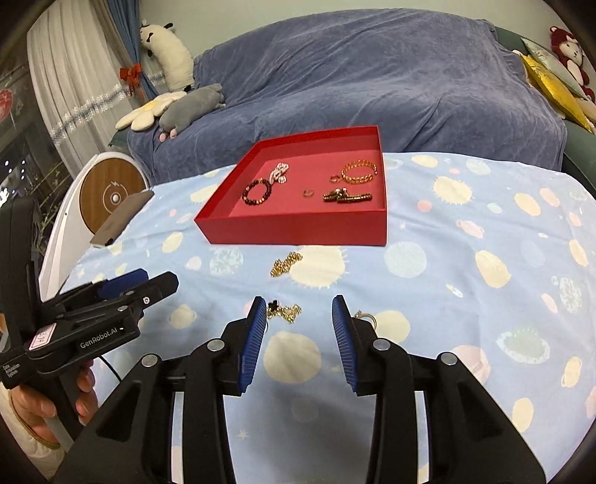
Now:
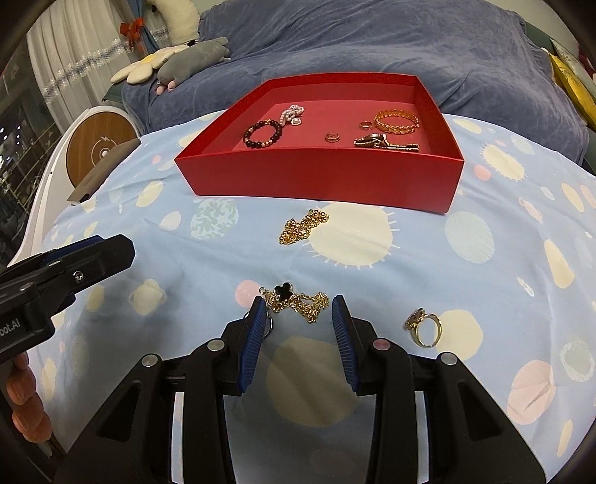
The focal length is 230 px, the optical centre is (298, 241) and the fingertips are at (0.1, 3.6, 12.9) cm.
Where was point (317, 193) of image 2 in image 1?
[295, 240]
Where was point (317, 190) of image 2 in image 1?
[295, 238]
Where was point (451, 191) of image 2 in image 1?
[384, 232]
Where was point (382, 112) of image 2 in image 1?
[349, 164]
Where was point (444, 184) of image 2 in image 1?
[377, 228]
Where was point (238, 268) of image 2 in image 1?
[244, 294]
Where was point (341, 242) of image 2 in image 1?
[310, 272]
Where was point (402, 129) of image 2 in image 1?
[361, 179]
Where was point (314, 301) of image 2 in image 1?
[292, 310]
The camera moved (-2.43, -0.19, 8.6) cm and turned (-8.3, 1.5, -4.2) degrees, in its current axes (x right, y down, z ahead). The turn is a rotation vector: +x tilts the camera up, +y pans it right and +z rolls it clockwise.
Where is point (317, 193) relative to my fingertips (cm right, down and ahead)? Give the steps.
In image 1: (295, 240)
Lens distortion: small
Without the rotation = (295, 240) rotated by (8.3, -1.5, 4.2) degrees = (290, 206)
Parallax in x = 290 − 317 = -27 px
Pixels from centre = 290 − 298 = -8 px
Depth = (focal length × move right − pixels from centre × move ahead) ÷ parallax = (230 × (-2.43) − (-8) × 8.6) ÷ (-27) = (-558.9 − (-68.8)) ÷ (-27) = -490.1 ÷ (-27) = 18.2 cm
Right of the camera = (x − centre x) × depth ÷ focal length = (317 − 298) × 18.2 ÷ 230 = 1.5 cm
Down from the camera = (y − centre y) × depth ÷ focal length = (193 − 241) × 18.2 ÷ 230 = -3.8 cm
Offset = (right, down, depth) − fingertips = (1.5, -3.8, 18.2) − (0.1, 3.6, 12.9) = (1.4, -7.4, 5.3) cm
Between the fingers? no
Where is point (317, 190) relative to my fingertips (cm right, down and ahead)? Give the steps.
In image 1: (295, 238)
Lens distortion: small
Without the rotation = (295, 238) rotated by (8.3, -1.5, 4.2) degrees = (290, 204)
Parallax in x = 290 − 317 = -27 px
Pixels from centre = 290 − 298 = -8 px
Depth = (focal length × move right − pixels from centre × move ahead) ÷ parallax = (230 × (-2.43) − (-8) × 8.6) ÷ (-27) = (-558.9 − (-68.8)) ÷ (-27) = -490.1 ÷ (-27) = 18.2 cm
Right of the camera = (x − centre x) × depth ÷ focal length = (317 − 298) × 18.2 ÷ 230 = 1.5 cm
Down from the camera = (y − centre y) × depth ÷ focal length = (190 − 241) × 18.2 ÷ 230 = -4.0 cm
Offset = (right, down, depth) − fingertips = (1.5, -4.0, 18.2) − (0.1, 3.6, 12.9) = (1.4, -7.6, 5.3) cm
Between the fingers? no
